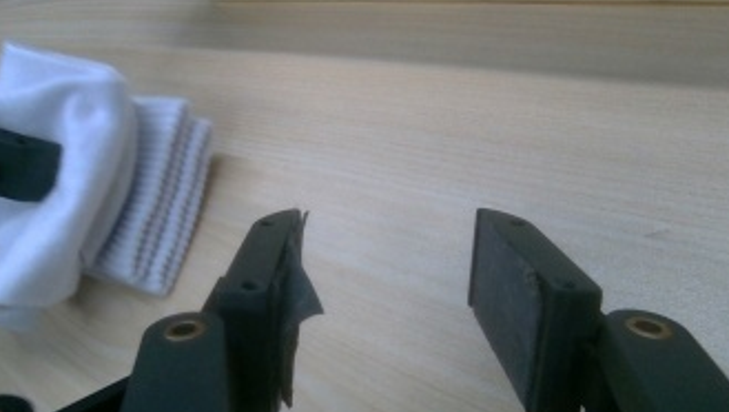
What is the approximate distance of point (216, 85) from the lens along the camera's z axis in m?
0.228

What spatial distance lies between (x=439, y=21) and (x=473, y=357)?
0.424 feet

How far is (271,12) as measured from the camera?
0.237 metres

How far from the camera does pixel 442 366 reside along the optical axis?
0.134m

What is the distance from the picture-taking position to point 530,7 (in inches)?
6.99

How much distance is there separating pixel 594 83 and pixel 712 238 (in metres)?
0.058

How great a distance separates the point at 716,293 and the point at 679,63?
0.071 m

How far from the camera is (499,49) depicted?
175 mm

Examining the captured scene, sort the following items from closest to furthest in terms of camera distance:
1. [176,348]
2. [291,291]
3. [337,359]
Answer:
1. [176,348]
2. [291,291]
3. [337,359]

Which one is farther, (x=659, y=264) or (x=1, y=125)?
(x=1, y=125)

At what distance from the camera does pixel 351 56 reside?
0.663ft

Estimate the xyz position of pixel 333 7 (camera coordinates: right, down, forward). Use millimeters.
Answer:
(-14, -90, 220)

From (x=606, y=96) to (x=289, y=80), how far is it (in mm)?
124

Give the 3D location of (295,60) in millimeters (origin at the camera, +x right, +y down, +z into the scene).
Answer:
(-31, -65, 215)

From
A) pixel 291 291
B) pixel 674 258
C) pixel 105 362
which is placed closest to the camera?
pixel 291 291

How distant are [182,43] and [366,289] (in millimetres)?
183

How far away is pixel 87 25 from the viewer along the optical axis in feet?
1.010

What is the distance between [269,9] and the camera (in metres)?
0.238

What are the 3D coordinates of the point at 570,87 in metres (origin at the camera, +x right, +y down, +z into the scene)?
(0.066, -0.038, 0.157)

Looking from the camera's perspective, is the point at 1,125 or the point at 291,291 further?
the point at 1,125

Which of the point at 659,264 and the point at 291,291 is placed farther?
the point at 659,264

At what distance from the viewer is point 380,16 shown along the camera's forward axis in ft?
0.676

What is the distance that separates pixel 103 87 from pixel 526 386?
15.7 centimetres
